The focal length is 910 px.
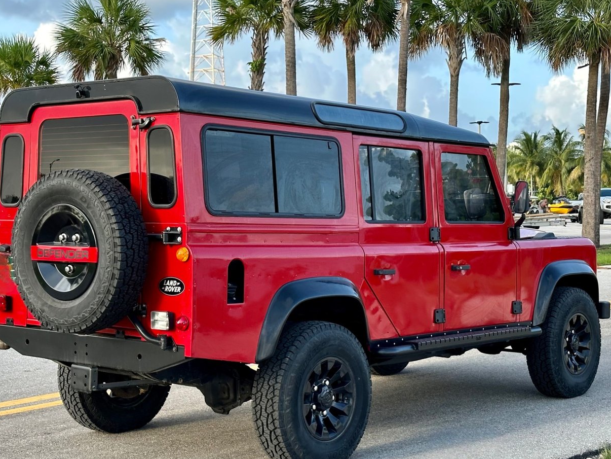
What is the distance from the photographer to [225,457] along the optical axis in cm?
554

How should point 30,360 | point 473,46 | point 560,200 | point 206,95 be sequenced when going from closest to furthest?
point 206,95 < point 30,360 < point 473,46 < point 560,200

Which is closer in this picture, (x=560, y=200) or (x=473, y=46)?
(x=473, y=46)

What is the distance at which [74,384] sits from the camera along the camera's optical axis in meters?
5.07

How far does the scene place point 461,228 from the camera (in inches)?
258

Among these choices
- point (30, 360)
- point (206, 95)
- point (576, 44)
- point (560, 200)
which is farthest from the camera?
point (560, 200)

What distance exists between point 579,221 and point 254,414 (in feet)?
156

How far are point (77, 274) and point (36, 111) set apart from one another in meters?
1.22

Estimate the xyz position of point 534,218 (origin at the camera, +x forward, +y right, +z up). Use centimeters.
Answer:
(870, 219, 11)

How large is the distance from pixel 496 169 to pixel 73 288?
3559mm

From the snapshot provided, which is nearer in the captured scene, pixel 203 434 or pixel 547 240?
pixel 203 434

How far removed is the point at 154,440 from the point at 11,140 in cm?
215

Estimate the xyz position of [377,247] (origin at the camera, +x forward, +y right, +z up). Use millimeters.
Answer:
(5839, 462, -118)

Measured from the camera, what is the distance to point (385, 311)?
5.82 meters

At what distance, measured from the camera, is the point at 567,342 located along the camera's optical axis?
7.39 m

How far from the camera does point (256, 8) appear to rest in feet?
98.2

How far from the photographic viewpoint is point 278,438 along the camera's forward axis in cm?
504

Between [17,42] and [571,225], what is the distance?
29.8 meters

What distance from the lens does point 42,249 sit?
16.4ft

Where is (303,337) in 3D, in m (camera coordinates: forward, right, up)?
(5.17, -0.01, -0.62)

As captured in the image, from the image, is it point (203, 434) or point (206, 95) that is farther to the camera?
point (203, 434)

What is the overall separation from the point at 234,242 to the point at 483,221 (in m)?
2.47

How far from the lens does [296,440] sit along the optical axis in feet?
16.7
